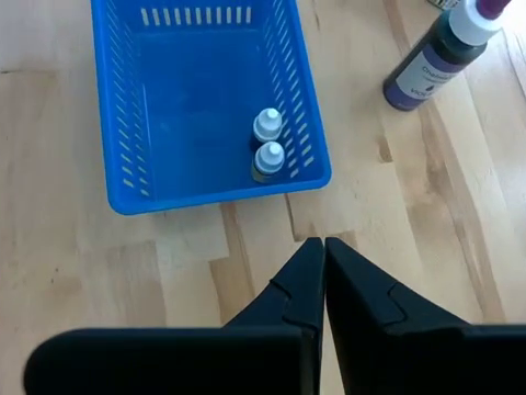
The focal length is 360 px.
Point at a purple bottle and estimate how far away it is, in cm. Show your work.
Location: (450, 45)
Edges: (429, 30), (464, 66)
Size in pixels = sqrt((464 - 429)^2 + (66 - 30)^2) = 50 px
True size ≈ 3.1 cm
Distance from the camera = focal length * true size / size in pixels = 360 * 3.1 / 50 = 22.3 cm
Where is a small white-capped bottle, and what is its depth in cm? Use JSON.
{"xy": [269, 120], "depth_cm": 20.5}
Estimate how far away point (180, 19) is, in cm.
24.6
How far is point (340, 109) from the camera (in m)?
0.270
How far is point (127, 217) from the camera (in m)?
0.222
